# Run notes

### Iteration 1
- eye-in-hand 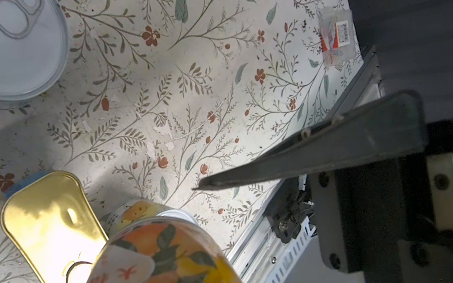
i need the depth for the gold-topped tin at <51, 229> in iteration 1 18.0 cm

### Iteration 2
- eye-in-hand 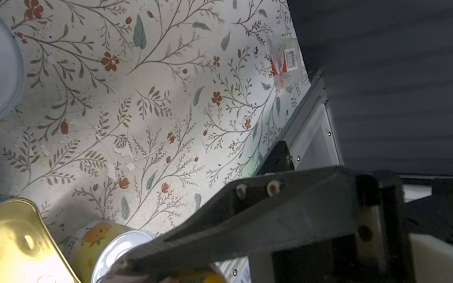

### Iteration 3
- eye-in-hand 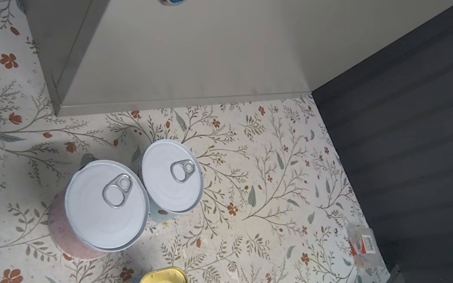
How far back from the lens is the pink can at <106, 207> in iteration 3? 23.1 cm
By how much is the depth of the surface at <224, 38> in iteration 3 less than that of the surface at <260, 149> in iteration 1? 10.3 cm
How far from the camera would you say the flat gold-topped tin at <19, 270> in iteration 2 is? 17.6 cm
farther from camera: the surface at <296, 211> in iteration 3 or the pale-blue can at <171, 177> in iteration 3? the surface at <296, 211> in iteration 3
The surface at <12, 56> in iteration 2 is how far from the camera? 17.3 cm
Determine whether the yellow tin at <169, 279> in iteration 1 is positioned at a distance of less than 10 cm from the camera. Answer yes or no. yes
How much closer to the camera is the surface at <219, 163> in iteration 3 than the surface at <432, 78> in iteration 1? 18.7 cm
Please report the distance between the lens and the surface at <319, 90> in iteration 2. 67.4 cm
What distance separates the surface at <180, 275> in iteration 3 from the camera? 26.8 cm
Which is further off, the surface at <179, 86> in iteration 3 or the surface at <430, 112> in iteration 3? the surface at <430, 112> in iteration 3
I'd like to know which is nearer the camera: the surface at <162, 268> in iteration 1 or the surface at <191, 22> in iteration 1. the surface at <162, 268> in iteration 1
